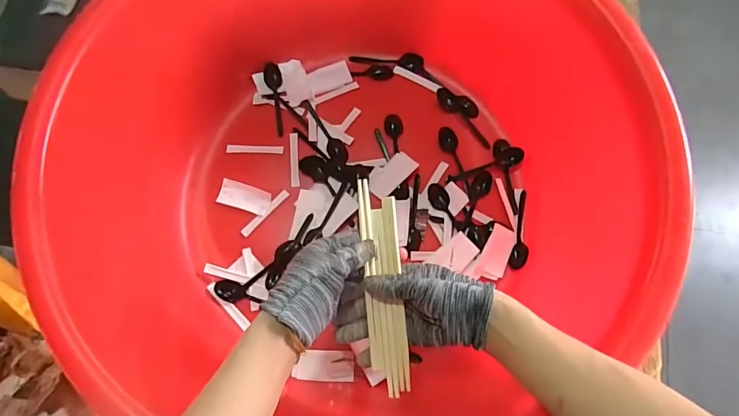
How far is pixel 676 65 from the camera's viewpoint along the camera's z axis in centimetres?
180.6

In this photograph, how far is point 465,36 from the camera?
25.07 inches

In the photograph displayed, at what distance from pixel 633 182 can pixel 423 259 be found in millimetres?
274

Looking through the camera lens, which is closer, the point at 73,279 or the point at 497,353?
the point at 497,353

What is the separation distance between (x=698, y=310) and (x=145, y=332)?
1569 mm

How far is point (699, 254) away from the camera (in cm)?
139.9

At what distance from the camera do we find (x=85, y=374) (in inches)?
14.16

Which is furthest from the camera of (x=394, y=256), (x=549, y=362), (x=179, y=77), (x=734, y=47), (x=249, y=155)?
(x=734, y=47)

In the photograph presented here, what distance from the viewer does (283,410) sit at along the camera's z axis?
0.509m

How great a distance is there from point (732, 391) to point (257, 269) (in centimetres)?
147.4

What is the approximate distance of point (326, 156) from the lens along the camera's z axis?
65.4 cm

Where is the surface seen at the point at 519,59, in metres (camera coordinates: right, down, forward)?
(0.213, -0.212, 0.594)

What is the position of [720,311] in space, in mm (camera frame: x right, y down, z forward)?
(1106, 327, 1317)

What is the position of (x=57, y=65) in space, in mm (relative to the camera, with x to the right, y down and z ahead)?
(-340, -154, 454)

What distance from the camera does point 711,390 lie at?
1.274 m

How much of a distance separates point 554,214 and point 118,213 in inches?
23.26

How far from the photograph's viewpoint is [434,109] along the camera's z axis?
2.212ft

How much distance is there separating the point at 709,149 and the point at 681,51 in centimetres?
62.0

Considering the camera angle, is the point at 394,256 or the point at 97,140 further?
the point at 97,140

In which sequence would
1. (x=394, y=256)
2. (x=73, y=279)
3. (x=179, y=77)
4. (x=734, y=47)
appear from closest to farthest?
(x=394, y=256)
(x=73, y=279)
(x=179, y=77)
(x=734, y=47)

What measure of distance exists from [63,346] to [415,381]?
15.64 inches

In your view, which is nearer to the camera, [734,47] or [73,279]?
[73,279]

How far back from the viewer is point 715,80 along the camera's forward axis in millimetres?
1743
